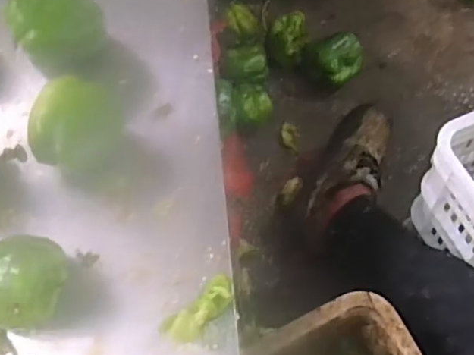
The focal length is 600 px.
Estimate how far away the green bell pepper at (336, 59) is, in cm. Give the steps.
Opposite edges: (339, 32), (339, 86)
Real span: about 10.0 cm
Span in the image = 86 - 32 = 54 px
Depth = focal length * real span / span in the image = 600 * 10.0 / 54 = 111.1 cm
